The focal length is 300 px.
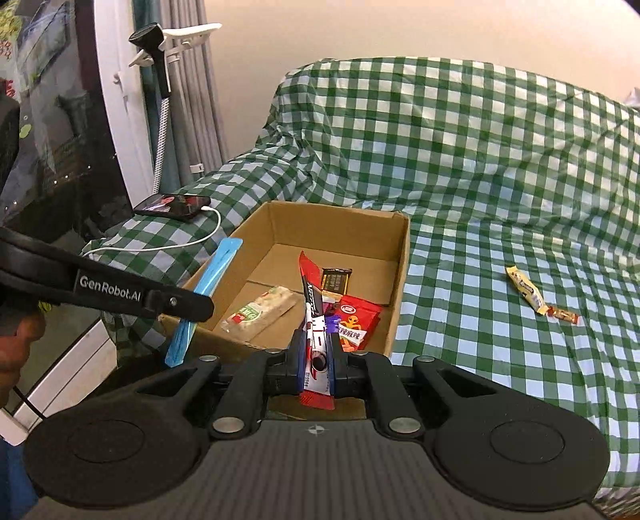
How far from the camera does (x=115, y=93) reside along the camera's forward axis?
2.723 ft

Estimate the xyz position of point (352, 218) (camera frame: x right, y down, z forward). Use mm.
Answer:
(65, -92, 553)

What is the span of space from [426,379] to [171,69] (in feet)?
3.343

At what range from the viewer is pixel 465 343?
1.404 feet

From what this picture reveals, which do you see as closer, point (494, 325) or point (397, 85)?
point (494, 325)

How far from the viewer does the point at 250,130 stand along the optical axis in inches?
42.94

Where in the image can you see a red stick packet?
(313, 316)

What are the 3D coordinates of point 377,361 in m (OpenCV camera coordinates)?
(0.019, 0.031, 0.093)

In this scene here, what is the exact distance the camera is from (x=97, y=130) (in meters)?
0.909

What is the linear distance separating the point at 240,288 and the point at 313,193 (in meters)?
0.366

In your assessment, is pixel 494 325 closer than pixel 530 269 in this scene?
Yes

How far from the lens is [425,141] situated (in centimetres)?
68.3

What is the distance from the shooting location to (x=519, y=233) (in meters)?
0.631

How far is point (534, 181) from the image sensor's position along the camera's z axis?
1.934 ft

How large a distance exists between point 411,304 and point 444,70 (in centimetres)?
59.5

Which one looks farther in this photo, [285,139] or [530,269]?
[285,139]

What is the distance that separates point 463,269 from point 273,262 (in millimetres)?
394

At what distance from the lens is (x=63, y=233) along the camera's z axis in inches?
40.39
